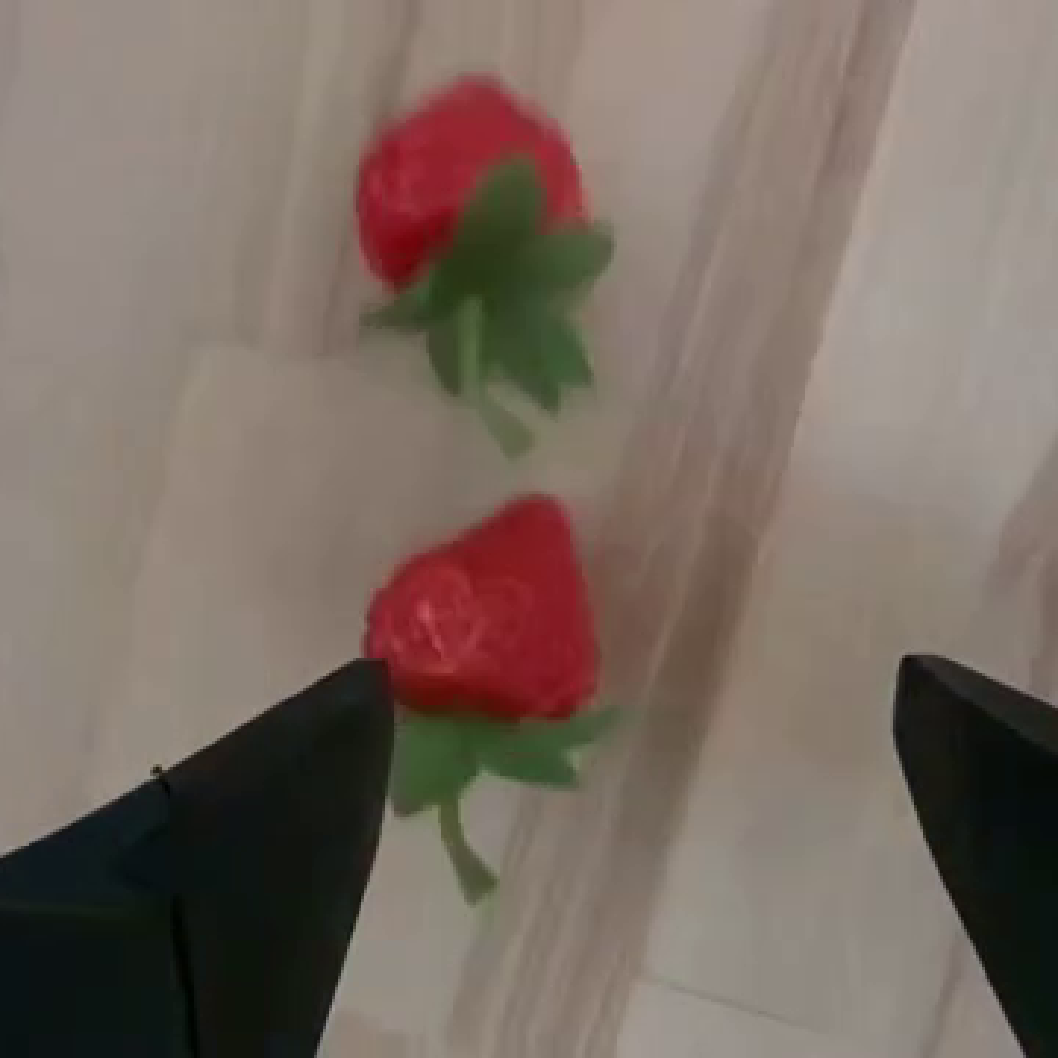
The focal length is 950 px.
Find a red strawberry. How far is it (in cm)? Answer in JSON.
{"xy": [477, 636], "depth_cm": 11.9}
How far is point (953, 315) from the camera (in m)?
0.139
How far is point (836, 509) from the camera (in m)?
0.142
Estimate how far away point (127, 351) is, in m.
0.151
